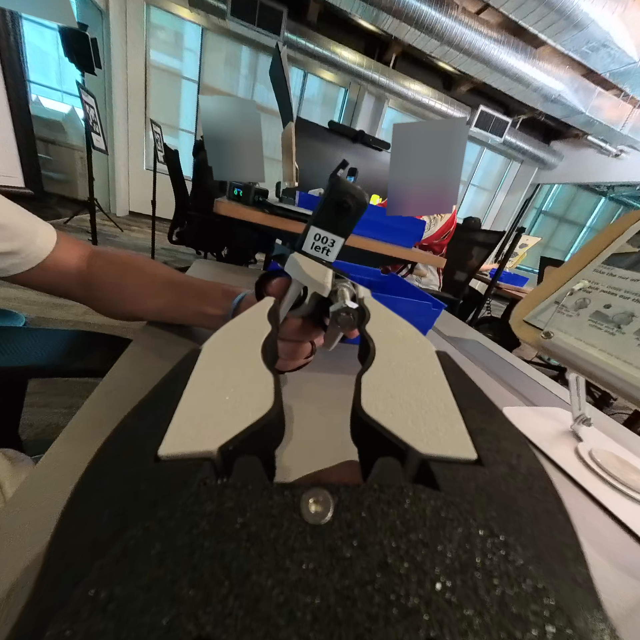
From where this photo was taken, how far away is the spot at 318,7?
I'd estimate 333.9 cm.

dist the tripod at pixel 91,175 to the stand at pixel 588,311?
Estimated: 237.0 cm.

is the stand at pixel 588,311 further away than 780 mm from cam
no

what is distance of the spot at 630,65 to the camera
Depth: 251.7 cm.

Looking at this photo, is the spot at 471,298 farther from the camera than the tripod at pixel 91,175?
yes

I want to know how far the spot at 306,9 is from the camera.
Looks like 345.0 cm.

